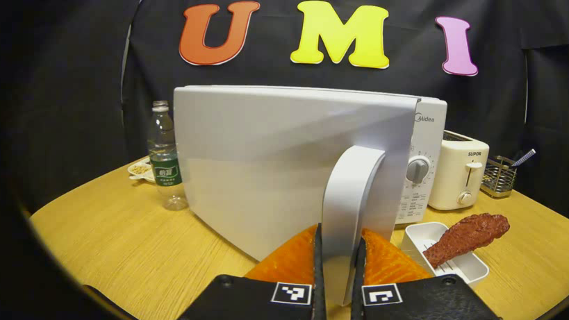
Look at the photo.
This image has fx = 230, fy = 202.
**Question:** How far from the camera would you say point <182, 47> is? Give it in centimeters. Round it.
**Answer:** It's roughly 66cm from the lens.

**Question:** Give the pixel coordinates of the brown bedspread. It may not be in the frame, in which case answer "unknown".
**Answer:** unknown

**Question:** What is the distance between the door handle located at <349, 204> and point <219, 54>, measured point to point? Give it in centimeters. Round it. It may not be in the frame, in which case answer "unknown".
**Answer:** Close to 76cm.

